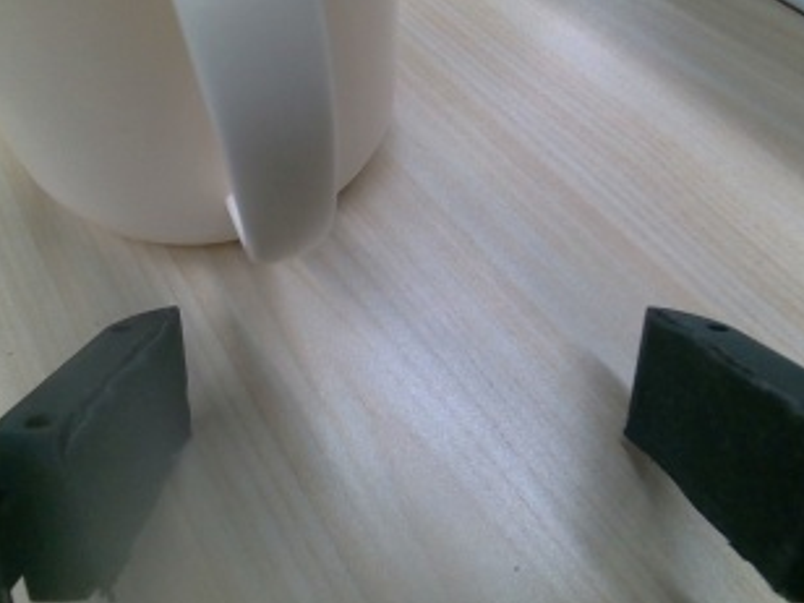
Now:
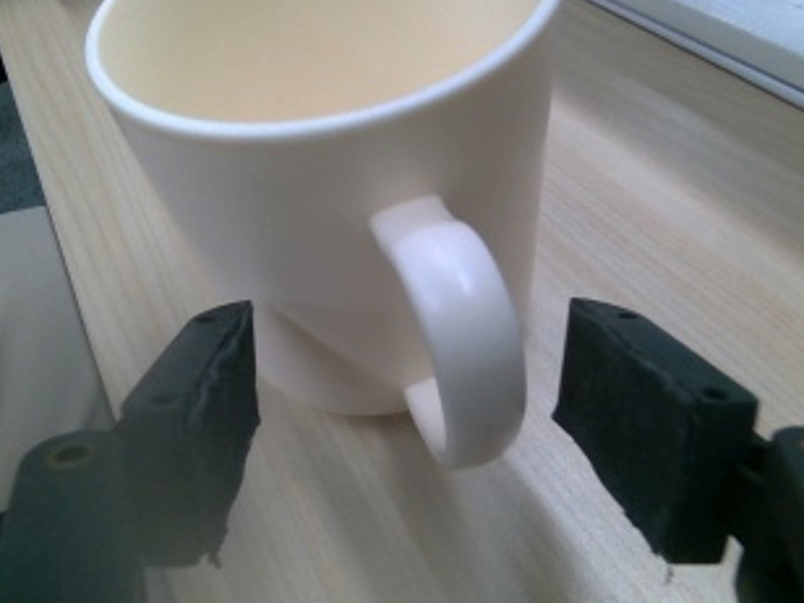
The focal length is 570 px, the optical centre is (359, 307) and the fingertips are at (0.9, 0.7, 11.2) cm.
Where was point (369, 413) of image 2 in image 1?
[193, 241]
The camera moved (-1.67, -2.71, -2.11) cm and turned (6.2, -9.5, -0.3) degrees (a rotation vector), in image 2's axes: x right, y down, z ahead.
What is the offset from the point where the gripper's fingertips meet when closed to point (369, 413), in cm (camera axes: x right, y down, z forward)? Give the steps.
Same point in image 1: (193, 241)
Lens distortion: small
Corrected for the turn = (193, 241) rotated by (-6.2, 9.5, 0.3) degrees = (293, 304)
Parallax in y = 304 − 413 = -109 px
Pixels from centre = 304 − 307 = -3 px
Depth = (focal length × move down − pixels from centre × move ahead) ÷ parallax = (570 × (-2.71) − (-3) × (-2.11)) ÷ (-109) = (-1544.7 − 6.33) ÷ (-109) = -1551.03 ÷ (-109) = 14.2 cm
Right of the camera = (x − centre x) × depth ÷ focal length = (369 − 359) × 14.2 ÷ 570 = 0.2 cm
Down from the camera = (y − centre y) × depth ÷ focal length = (413 − 307) × 14.2 ÷ 570 = 2.6 cm
Offset = (right, down, depth) − fingertips = (0.2, 2.6, 14.2) − (0.9, 0.7, 11.2) = (-0.7, 1.9, 3.0) cm
Would closing now pinch that exact spot? no
